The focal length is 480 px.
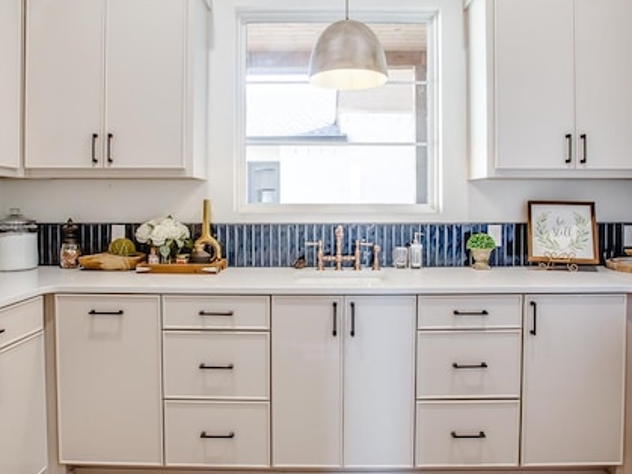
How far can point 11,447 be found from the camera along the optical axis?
1846 millimetres

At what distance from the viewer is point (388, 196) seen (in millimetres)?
2760

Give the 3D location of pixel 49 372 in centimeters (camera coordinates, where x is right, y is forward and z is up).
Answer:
(-113, 206, -57)

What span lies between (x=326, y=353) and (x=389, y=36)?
1.81 meters

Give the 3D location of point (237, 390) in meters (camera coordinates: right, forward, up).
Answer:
(-0.33, 2.06, -0.64)

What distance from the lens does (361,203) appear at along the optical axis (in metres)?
2.74

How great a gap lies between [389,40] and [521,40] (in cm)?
73

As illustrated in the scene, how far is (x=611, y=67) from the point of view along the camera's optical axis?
2.32 meters

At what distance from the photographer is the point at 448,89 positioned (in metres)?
2.63

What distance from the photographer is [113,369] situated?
6.76 feet

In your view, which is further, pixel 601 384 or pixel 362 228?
pixel 362 228

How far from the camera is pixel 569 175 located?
2415mm

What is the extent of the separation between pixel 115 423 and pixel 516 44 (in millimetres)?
2511

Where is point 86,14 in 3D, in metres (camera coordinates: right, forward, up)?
(-1.11, 2.29, 1.08)

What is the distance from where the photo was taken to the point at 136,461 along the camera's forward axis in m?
2.10

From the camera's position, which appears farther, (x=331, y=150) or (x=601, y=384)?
(x=331, y=150)

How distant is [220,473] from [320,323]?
2.68 ft

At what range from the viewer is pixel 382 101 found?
2.74 meters

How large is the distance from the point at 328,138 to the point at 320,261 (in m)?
0.73

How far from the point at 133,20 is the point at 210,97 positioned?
529mm
